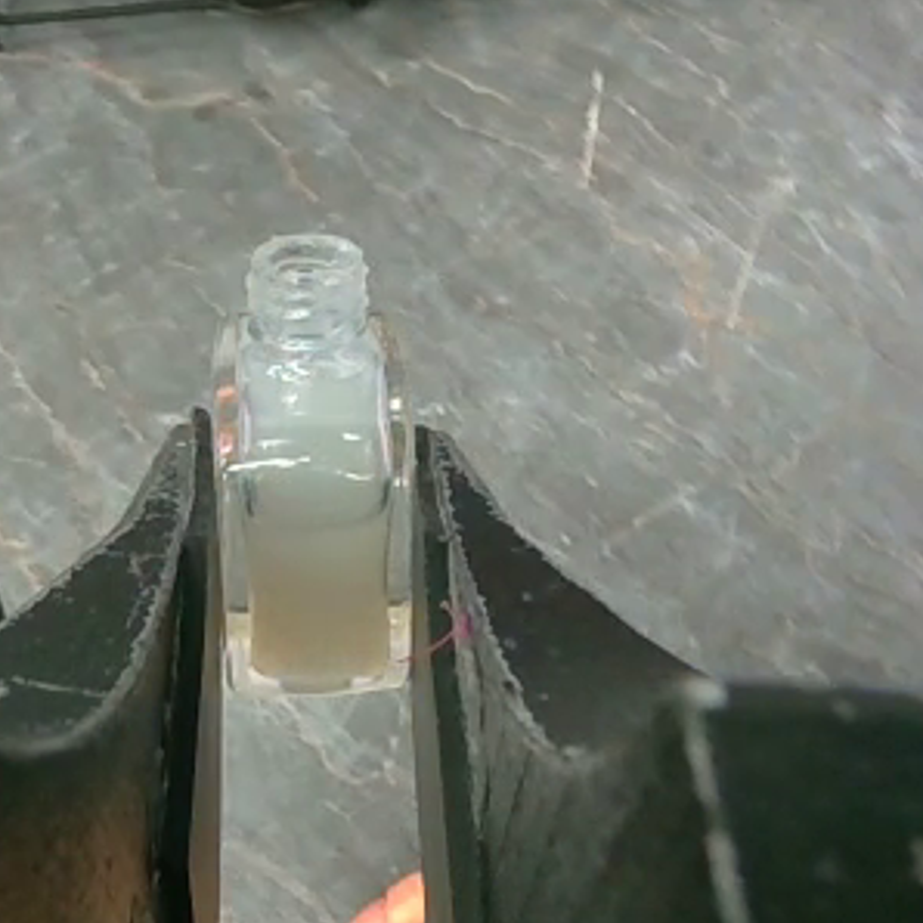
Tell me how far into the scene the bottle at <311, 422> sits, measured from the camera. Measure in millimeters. Maybe 123 mm.
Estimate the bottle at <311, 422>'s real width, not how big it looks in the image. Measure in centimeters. Looks like 1.9 cm.
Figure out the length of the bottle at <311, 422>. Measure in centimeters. It's about 5.0 cm long.
